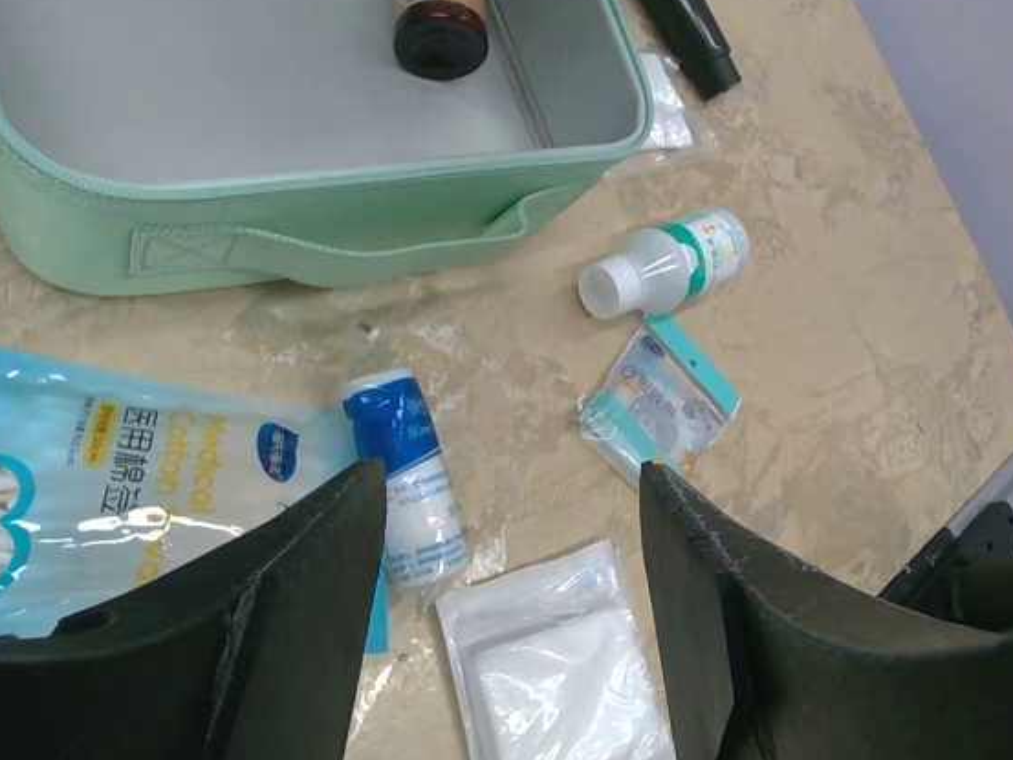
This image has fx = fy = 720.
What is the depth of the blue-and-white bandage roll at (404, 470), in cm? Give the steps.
Actual size ≈ 8.1 cm
Edge pixels: (378, 374), (434, 581)
Size in the image = √((434 − 378)² + (581 − 374)²) = 214 px
Distance = focal length × actual size ÷ size in the image = 720 × 8.1 ÷ 214 = 27.3 cm
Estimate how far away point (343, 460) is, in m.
0.277
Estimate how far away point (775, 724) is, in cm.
6.4
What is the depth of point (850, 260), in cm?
52.3
